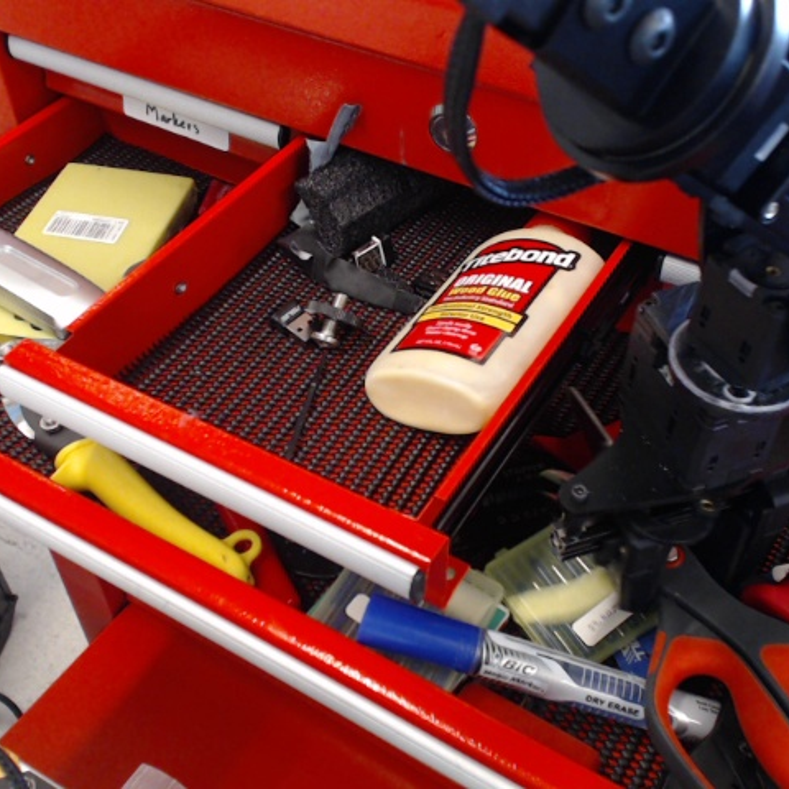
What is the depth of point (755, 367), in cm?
26.2
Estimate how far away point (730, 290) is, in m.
0.260
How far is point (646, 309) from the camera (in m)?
0.299
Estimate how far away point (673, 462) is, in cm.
30.5
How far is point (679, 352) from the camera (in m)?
0.283
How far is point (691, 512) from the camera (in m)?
0.327
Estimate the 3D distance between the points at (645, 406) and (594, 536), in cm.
4.4
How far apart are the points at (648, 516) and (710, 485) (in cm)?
2.5
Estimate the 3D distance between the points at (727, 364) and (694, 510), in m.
0.072
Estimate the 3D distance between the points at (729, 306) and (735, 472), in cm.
6.5
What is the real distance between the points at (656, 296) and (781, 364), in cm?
5.0
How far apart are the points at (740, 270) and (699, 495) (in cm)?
8.0
